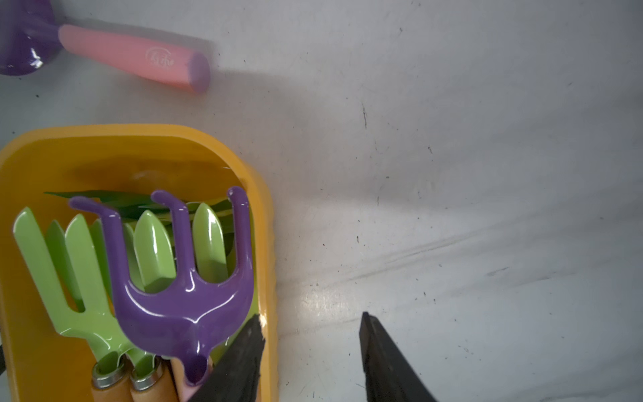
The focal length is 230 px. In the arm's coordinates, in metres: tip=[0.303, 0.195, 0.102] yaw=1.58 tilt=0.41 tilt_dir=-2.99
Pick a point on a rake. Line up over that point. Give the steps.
Rake: pixel (180, 306)
Going straight down, the gripper lands at: (322, 262)
Gap right in the image ≈ -0.067 m
Gap up in the image ≈ 0.002 m
Image right, in the arm's axes = (cos(yaw), sin(yaw)) = (cos(1.58), sin(1.58)) = (-0.009, 1.000)
Image up, in the arm's axes = (-sin(yaw), cos(yaw)) = (-1.000, -0.009)
Move = gap right × image right + gap up × image up = -0.067 × (-0.009, 1.000) + 0.002 × (-1.000, -0.009) = (-0.001, -0.067) m
New position = tip + move = (0.303, 0.195) + (-0.001, -0.067) = (0.302, 0.128) m
Length of the move = √((-0.001)² + (-0.067)²) = 0.067 m
Lined up before the move (within 0.02 m)? 0.067 ≥ 0.02, so no
